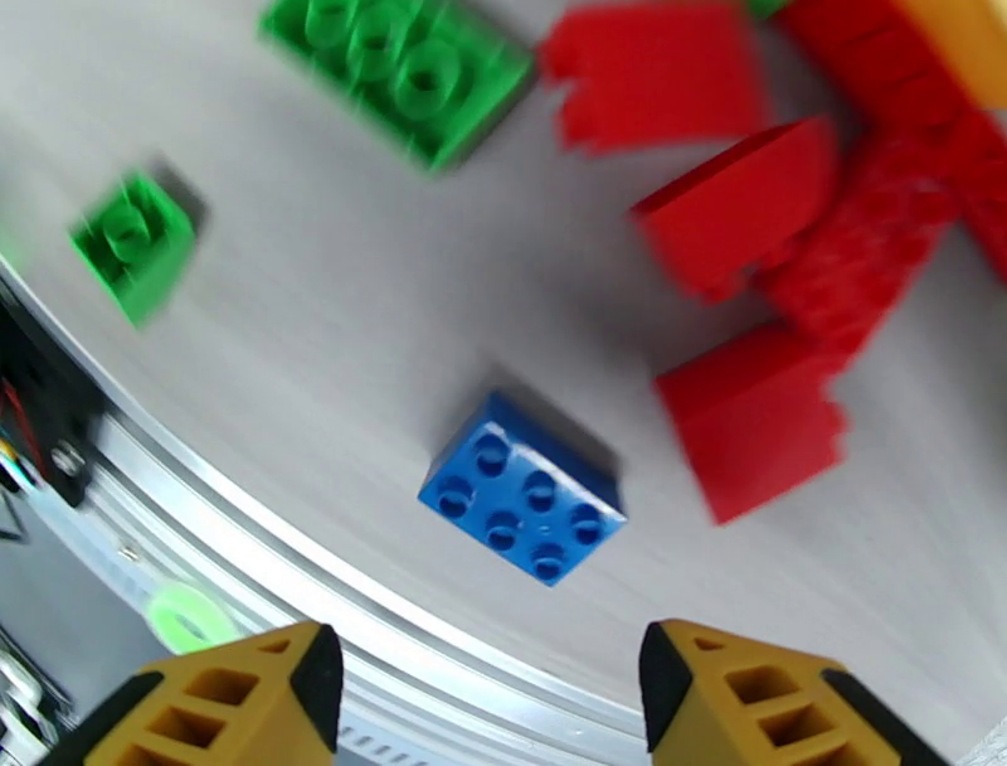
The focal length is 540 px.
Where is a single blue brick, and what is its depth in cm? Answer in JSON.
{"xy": [523, 491], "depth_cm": 13.2}
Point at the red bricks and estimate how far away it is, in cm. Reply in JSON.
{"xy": [755, 253], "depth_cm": 9.8}
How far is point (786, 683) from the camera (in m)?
0.062
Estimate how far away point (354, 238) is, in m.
0.135
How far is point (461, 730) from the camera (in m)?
0.206
